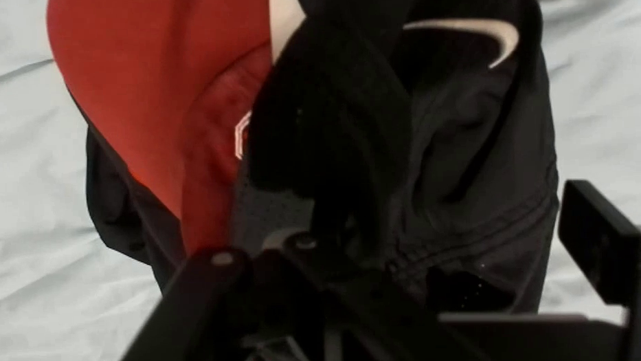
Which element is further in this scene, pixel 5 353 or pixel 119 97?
pixel 5 353

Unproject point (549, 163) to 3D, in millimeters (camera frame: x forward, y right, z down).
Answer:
(203, 96, -7)

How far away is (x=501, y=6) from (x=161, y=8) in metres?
0.130

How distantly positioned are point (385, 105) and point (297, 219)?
4.6 cm

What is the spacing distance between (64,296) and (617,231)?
1.655 ft

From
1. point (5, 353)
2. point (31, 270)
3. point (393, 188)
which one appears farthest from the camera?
point (5, 353)

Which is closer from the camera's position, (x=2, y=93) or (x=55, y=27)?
(x=55, y=27)

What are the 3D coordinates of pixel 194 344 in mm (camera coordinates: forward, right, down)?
(90, -21, 28)

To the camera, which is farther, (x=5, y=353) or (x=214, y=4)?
(x=5, y=353)

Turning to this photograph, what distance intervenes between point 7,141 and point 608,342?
42.8 cm

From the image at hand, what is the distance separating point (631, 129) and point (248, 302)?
0.878 ft

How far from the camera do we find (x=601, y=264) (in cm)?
13.1

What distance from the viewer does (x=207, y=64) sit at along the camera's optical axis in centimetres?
19.4

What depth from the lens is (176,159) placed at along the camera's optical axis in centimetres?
21.2

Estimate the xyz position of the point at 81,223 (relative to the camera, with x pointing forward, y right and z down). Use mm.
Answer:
(442, -199, 35)

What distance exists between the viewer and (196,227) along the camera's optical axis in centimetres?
20.9

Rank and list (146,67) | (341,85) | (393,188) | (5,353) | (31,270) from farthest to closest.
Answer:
1. (5,353)
2. (31,270)
3. (146,67)
4. (393,188)
5. (341,85)

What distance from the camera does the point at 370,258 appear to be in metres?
0.172

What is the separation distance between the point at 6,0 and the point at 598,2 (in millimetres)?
360

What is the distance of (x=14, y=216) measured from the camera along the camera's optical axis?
1.486 ft

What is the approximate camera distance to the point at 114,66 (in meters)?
0.208

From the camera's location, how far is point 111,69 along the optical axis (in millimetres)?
210

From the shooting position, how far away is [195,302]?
0.332ft
